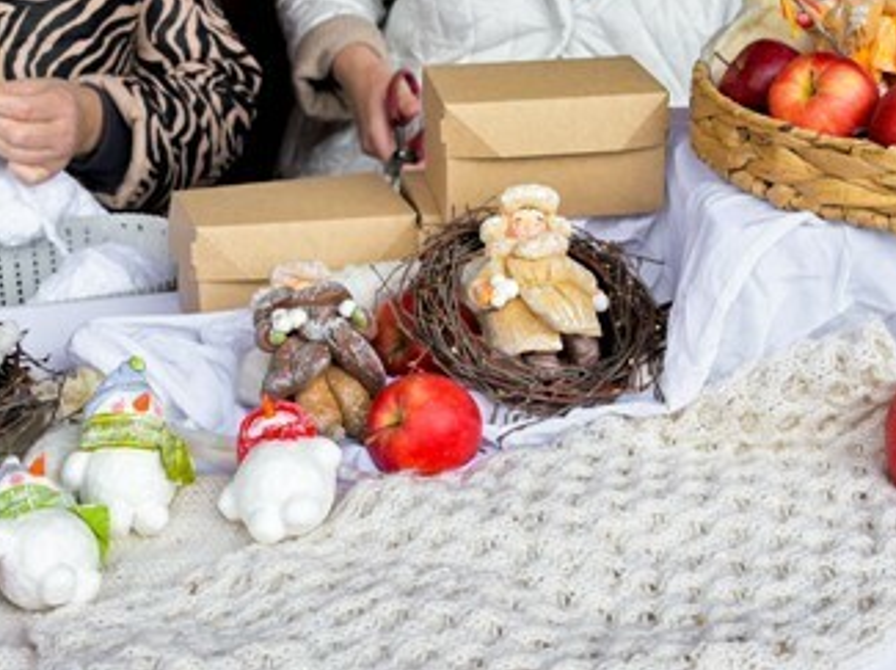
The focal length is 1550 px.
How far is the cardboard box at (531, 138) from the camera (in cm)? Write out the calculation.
Endpoints: (421, 138), (669, 138)
Actual span ≈ 21.0 cm
Span in pixels = 669 - 421 = 248 px
Distance = focal length · actual span / span in pixels = 1550 · 21.0 / 248 = 131.2 cm
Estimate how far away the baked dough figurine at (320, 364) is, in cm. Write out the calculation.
Endpoints: (324, 271), (325, 434)
Actual span ≈ 12.0 cm
Span in pixels = √((325 - 324)² + (434 - 271)²) = 163 px
Distance = focal length · actual span / span in pixels = 1550 · 12.0 / 163 = 114.1 cm
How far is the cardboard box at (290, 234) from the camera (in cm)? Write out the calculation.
Endpoints: (172, 254), (419, 218)
Actual span ≈ 21.1 cm
Span in pixels = √((419 - 172)² + (254 - 218)²) = 250 px
Distance = focal length · actual span / span in pixels = 1550 · 21.1 / 250 = 130.8 cm
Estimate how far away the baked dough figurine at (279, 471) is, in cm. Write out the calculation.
Endpoints: (279, 400), (279, 542)
Actual span ≈ 9.5 cm
Span in pixels = 542 - 400 = 142 px
Distance = focal length · actual span / span in pixels = 1550 · 9.5 / 142 = 103.7 cm
